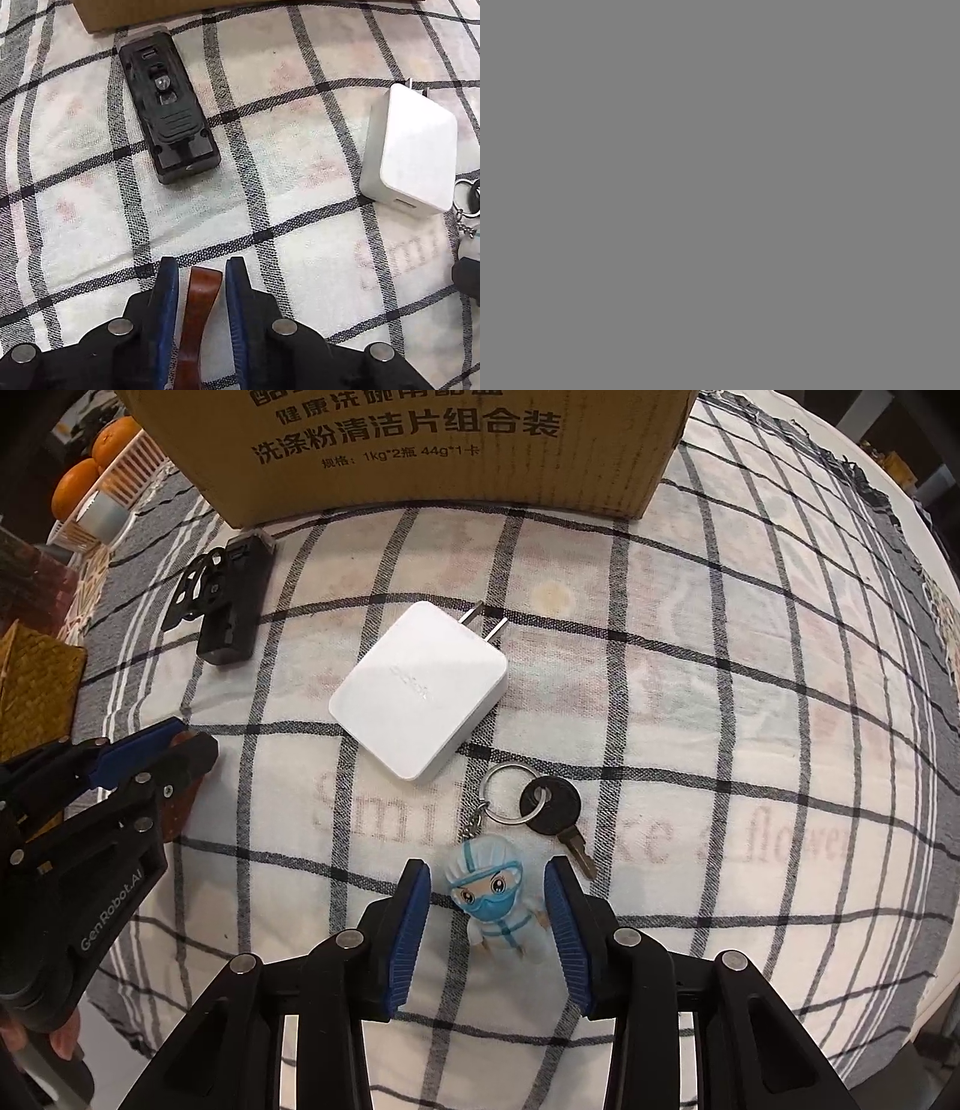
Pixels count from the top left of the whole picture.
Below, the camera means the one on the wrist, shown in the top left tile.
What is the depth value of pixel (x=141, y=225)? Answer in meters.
roughly 0.132 meters
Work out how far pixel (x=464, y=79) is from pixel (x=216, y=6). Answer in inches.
roughly 6.7 inches
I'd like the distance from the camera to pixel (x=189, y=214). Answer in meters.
roughly 0.135 meters
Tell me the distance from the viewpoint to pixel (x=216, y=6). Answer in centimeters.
roughly 15.2 centimeters
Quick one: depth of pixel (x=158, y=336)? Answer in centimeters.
roughly 7.9 centimeters
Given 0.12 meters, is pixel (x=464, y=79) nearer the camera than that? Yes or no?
no
